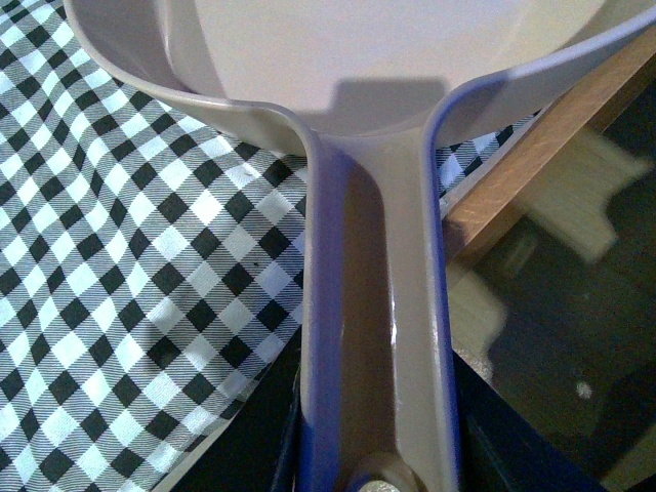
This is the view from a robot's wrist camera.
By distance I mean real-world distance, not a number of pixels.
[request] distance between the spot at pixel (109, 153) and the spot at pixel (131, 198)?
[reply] 1.1 inches.
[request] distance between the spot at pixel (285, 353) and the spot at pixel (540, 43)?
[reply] 6.2 inches.
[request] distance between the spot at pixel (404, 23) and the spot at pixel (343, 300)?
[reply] 5.6 inches.
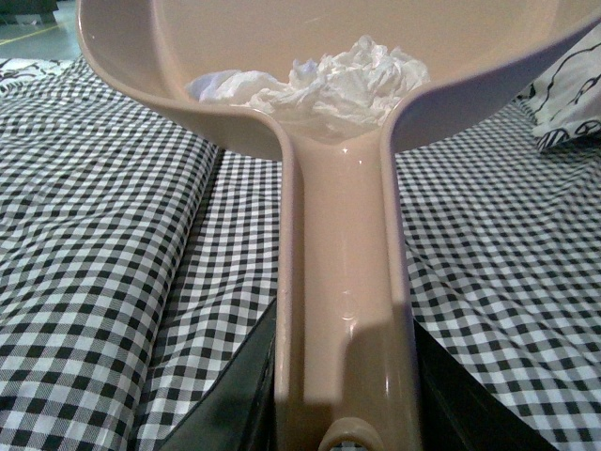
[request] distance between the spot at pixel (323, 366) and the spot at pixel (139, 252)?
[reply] 14.4 inches.
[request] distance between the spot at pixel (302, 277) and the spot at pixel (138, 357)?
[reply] 11.9 inches.
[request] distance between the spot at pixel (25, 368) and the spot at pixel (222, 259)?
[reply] 10.0 inches.
